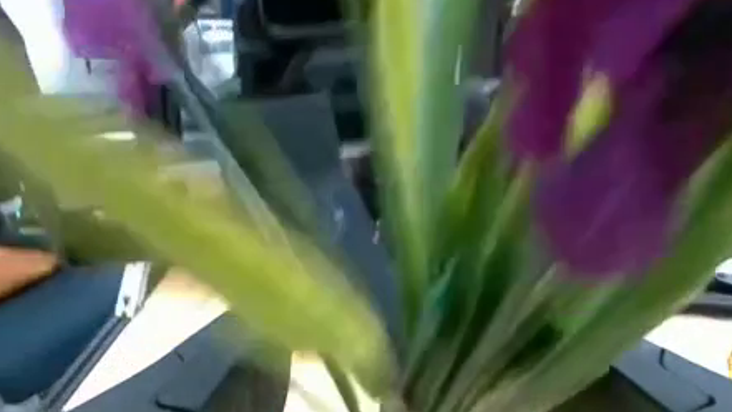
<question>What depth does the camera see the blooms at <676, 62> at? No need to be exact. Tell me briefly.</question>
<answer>About 5 cm.</answer>
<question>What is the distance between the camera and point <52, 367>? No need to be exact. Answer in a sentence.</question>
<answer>It's about 92 cm away.</answer>
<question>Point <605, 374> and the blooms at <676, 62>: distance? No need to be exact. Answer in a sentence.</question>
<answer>I'd say 4 cm.</answer>
